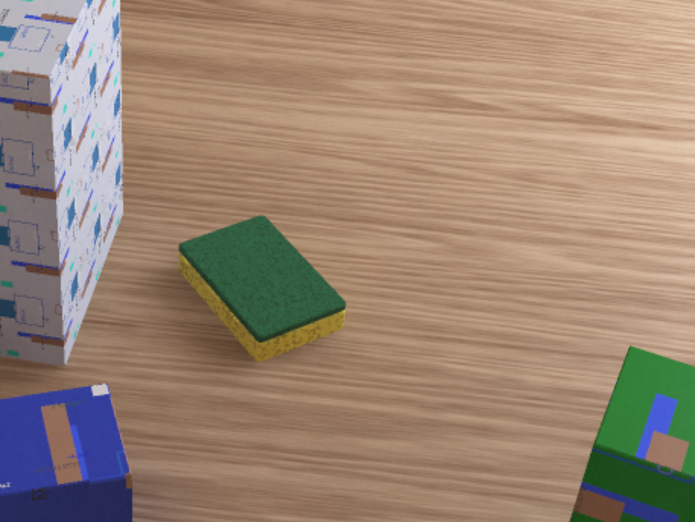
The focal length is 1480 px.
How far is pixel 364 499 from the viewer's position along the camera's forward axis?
86.5 centimetres

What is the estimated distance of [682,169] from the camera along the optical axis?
1.14m

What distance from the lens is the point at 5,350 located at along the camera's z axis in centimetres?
92.1

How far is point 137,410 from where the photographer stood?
90.2 centimetres

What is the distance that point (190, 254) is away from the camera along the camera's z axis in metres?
0.98

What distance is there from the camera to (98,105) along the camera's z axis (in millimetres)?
911

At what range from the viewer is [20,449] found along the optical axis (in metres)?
0.78

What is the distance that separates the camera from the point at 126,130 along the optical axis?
111.7cm
